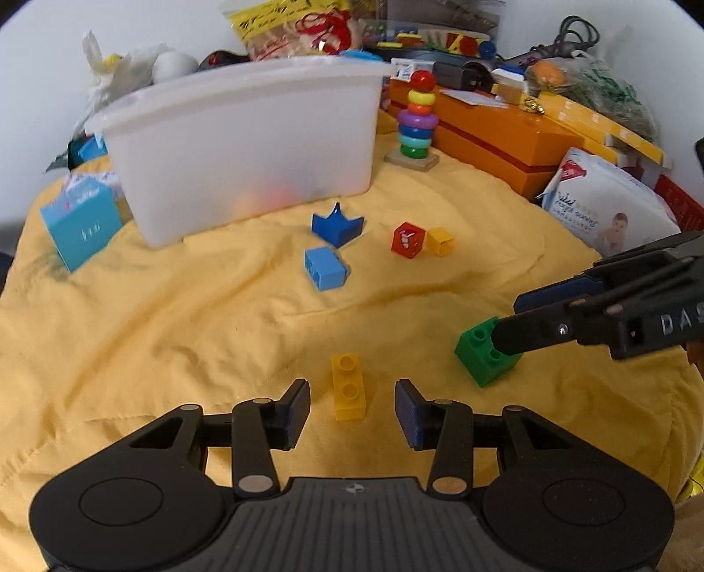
**Question:** Would the green brick at 475,350 get closer to the centre if the camera's view shifted left?
[A] yes
[B] no
**Answer:** [B]

**Question:** When the yellow block at 348,386 and the green brick at 475,350 are slid together sideways, which edge of the green brick at 475,350 makes contact, right or left?
[A] right
[B] left
**Answer:** [B]

**Question:** Which side of centre would the white plastic bin at 206,149 appear on in a copy of this photo wrongly mirrored left-to-right once, left or right?
[A] right
[B] left
**Answer:** [A]

**Question:** Laying a cloth over one half of the frame, left or right, which half leaves the part of the yellow cloth at 216,318 uncovered?
[A] right
[B] left
**Answer:** [A]

